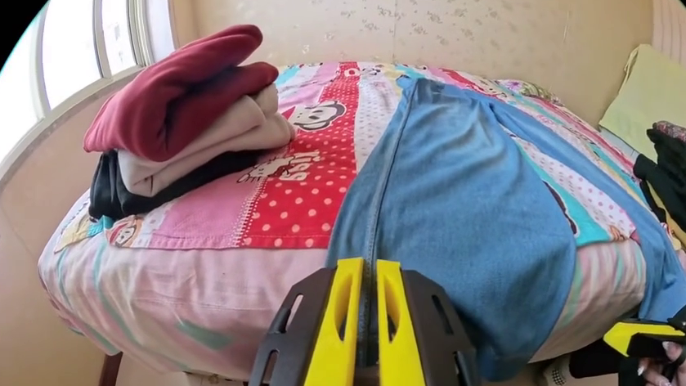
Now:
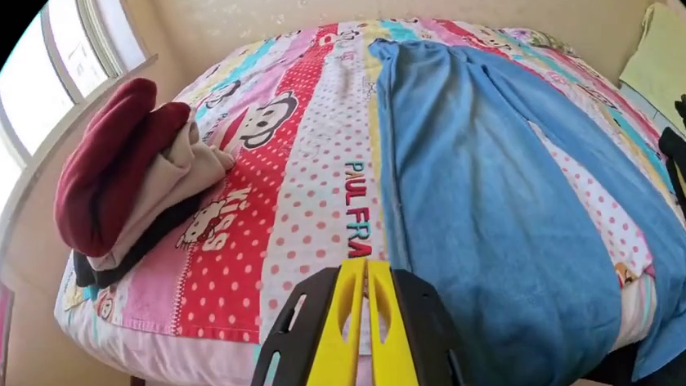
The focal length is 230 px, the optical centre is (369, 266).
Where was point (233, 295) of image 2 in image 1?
[326, 208]
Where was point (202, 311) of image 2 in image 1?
[281, 224]
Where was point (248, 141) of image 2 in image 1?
[304, 126]
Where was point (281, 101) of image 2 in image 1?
[328, 106]
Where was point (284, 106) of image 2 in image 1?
[333, 109]
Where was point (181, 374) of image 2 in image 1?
[228, 300]
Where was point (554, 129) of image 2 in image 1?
[548, 149]
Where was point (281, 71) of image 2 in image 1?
[318, 87]
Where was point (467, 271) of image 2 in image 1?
[516, 211]
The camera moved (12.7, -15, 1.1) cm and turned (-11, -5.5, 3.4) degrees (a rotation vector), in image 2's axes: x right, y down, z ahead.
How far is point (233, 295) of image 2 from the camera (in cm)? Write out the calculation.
Same point in image 1: (326, 208)
Lens distortion: too large to triangulate
Estimated depth: about 24.1 cm
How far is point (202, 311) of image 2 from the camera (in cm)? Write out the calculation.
Same point in image 1: (281, 224)
Lens distortion: too large to triangulate
Estimated depth: about 24.0 cm
